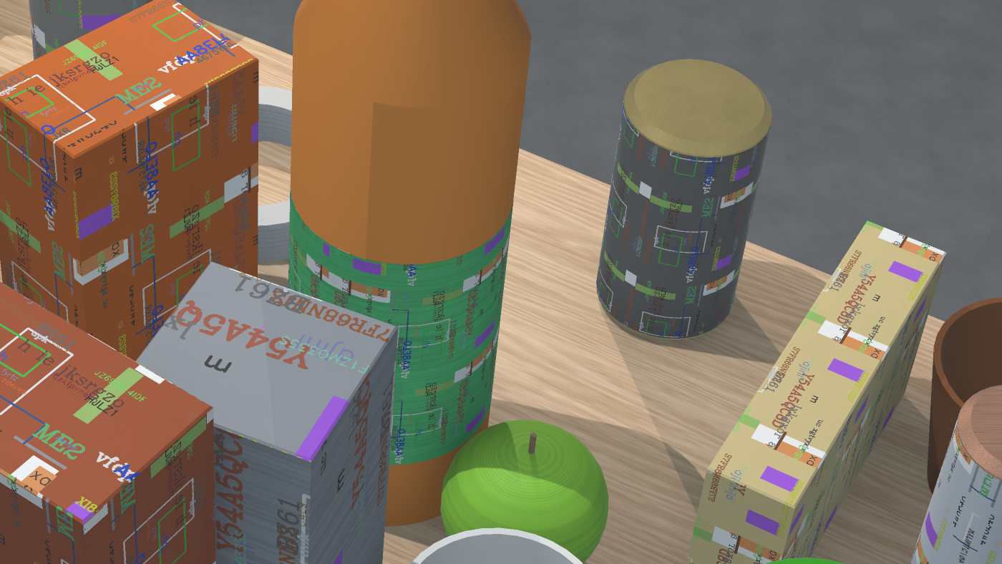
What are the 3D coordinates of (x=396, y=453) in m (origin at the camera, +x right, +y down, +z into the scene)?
(-0.043, 0.071, 0.919)

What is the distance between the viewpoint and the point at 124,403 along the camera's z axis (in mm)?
696

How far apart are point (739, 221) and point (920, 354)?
0.12 m

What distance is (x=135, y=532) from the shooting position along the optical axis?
0.69 m

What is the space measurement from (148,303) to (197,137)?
83 millimetres

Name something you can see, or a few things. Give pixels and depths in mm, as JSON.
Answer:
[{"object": "can", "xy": [681, 197], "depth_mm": 979}]

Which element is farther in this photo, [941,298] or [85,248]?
[941,298]

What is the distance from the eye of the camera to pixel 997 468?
32.44 inches

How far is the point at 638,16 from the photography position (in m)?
2.61

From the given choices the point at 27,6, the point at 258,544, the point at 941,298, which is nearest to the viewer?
the point at 258,544

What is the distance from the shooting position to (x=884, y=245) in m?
0.97

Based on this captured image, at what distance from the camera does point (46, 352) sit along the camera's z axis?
2.327 ft

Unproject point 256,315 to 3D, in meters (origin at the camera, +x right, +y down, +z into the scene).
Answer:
(-0.083, 0.011, 0.758)

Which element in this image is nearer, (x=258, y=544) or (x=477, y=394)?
(x=258, y=544)

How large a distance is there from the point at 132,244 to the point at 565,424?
21.3cm

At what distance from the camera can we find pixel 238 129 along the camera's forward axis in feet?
3.08

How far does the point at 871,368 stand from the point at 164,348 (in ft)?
1.03

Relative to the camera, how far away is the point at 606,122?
2464 mm
